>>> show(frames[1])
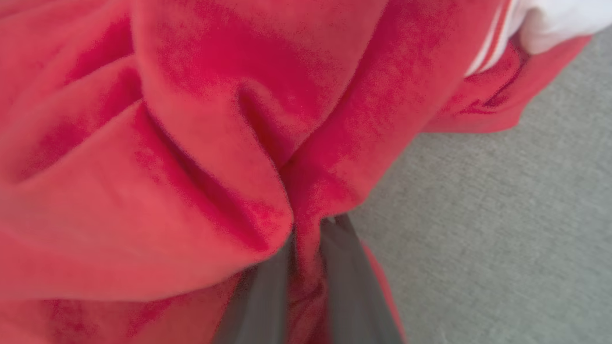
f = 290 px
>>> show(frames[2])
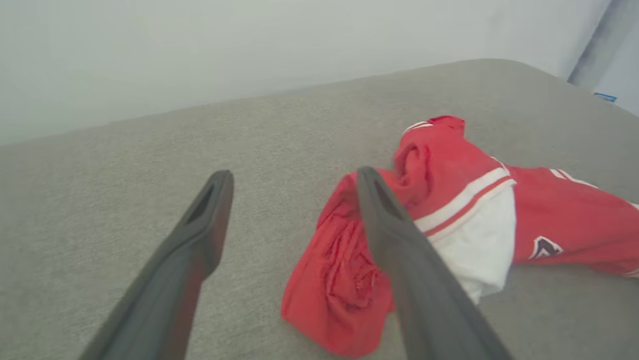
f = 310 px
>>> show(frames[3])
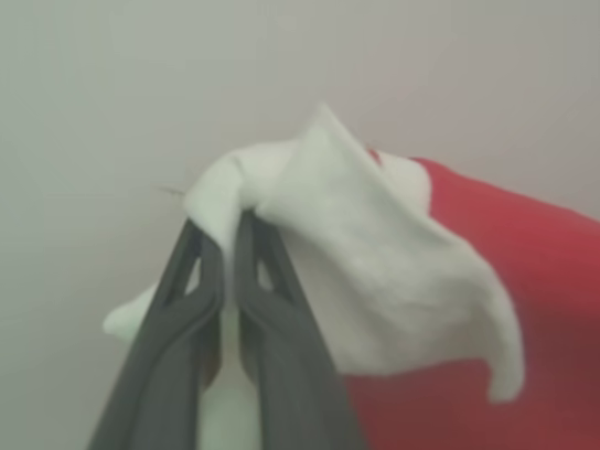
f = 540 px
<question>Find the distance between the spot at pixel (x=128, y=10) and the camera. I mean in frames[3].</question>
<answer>18.1 cm</answer>
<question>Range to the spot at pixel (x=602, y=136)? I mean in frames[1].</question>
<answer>10.0 cm</answer>
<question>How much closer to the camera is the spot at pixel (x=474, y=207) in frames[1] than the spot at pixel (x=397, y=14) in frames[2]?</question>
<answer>53.1 cm</answer>
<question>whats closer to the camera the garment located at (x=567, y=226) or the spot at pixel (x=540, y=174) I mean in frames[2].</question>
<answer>The garment located at (x=567, y=226)</answer>
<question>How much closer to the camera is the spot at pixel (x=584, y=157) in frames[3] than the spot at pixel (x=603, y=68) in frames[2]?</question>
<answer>82.4 cm</answer>
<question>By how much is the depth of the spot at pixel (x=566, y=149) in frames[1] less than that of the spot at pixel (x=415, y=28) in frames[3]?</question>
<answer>9.6 cm</answer>
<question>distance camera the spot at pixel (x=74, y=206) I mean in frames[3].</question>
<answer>20.9 cm</answer>
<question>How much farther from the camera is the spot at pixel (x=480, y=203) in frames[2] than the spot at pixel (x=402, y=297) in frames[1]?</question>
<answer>9.9 cm</answer>
